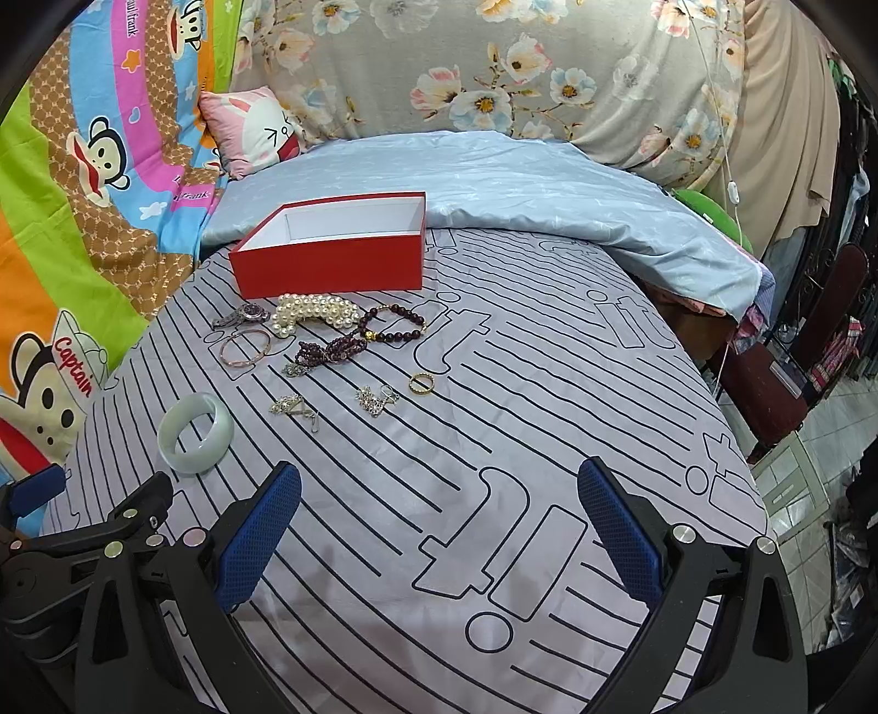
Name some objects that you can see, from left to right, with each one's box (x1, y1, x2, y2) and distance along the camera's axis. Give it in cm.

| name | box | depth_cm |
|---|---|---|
| pale jade bangle | [157, 393, 233, 474] | 20.1 |
| pink cartoon pillow | [199, 87, 306, 180] | 73.8 |
| light blue blanket | [202, 131, 761, 321] | 63.4 |
| red box | [229, 192, 426, 299] | 32.7 |
| pearl bracelet | [269, 294, 360, 338] | 31.6 |
| silver chain jewelry | [269, 394, 319, 433] | 25.5 |
| silver chain jewelry | [357, 385, 399, 417] | 25.8 |

